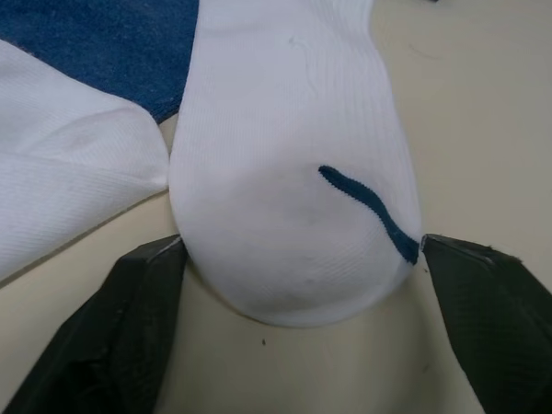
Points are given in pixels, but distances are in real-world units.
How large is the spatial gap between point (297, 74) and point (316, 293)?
82mm

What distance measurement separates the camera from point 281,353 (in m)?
0.093

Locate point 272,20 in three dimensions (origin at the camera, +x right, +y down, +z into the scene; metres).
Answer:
(-0.001, -0.078, 0.151)

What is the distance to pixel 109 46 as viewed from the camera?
0.131 metres

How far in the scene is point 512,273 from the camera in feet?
0.231

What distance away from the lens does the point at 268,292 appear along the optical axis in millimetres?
95

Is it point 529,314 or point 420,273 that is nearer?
point 529,314

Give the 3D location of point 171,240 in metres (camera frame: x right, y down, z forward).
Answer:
(-0.028, 0.009, 0.095)

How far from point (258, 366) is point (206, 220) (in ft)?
0.132

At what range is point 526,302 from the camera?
0.063 metres

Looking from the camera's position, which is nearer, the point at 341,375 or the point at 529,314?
the point at 529,314

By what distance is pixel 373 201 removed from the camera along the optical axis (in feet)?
0.333

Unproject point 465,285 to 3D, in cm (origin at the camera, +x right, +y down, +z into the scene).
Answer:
(4.2, 1.7, 7.9)

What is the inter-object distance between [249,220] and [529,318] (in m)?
0.064

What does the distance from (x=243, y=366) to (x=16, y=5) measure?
14.4 cm

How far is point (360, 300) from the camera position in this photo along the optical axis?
0.099m

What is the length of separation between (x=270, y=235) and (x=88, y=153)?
5.7 cm

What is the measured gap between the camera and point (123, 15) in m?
0.139

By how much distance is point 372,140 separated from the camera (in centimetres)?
12.2

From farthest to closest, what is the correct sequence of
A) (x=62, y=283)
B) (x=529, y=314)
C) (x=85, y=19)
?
(x=85, y=19) > (x=62, y=283) > (x=529, y=314)

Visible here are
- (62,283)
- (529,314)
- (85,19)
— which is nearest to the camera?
(529,314)

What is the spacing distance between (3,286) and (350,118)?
11.5 cm

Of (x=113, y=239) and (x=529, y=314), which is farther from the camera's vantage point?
(x=113, y=239)
